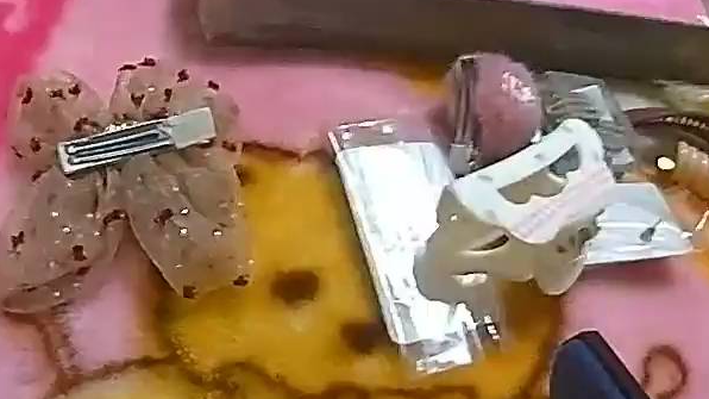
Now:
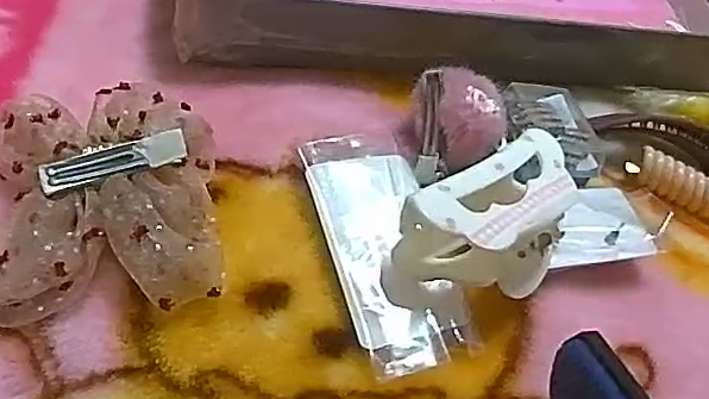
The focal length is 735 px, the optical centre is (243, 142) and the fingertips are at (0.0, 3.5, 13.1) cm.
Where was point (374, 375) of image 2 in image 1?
[404, 372]
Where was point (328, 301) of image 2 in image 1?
[358, 293]
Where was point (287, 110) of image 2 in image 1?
[316, 92]
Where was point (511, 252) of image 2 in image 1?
[550, 246]
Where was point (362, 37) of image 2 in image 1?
[392, 20]
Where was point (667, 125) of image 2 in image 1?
[701, 121]
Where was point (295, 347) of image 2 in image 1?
[323, 340]
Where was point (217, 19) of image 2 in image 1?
out of view
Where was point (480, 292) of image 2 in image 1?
[514, 287]
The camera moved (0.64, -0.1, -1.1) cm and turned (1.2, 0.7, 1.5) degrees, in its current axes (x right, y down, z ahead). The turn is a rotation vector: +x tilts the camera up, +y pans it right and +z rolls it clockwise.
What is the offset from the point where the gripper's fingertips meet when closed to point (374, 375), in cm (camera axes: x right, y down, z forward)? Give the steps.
In image 1: (404, 372)
Lens distortion: too large to triangulate
Estimated depth ≈ 21.9 cm
Right of the camera ≈ 4.1 cm
Down from the camera ≈ 7.3 cm
From the fingertips = (right, down, depth) - fingertips = (4.1, 7.3, 21.9) - (0.0, 3.5, 13.1) = (4.1, 3.8, 8.8) cm
Between the fingers? no
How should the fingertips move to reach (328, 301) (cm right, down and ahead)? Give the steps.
In image 1: (358, 293)
Lens distortion: small
Without the rotation = (358, 293) rotated by (-1.2, -0.7, -1.5) degrees = (353, 306)
Shift in x = 353 - 328 = 25 px
Pixels from centre = 353 - 243 = 110 px
Depth = (focal length * move right - pixels from centre * move ahead) / shift = (735 * 0.64 - 110 * (-1.1)) / 25 = (470.4 - (-121)) / 25 = 591.4 / 25 = 23.7 cm
Right of the camera = (x - centre x) * depth / focal length = (328 - 243) * 23.7 / 735 = 2.7 cm
Down from the camera = (y - centre y) * depth / focal length = (301 - 142) * 23.7 / 735 = 5.1 cm
From the fingertips = (right, down, depth) - fingertips = (2.7, 5.1, 23.7) - (0.0, 3.5, 13.1) = (2.7, 1.6, 10.6) cm
Between the fingers? no
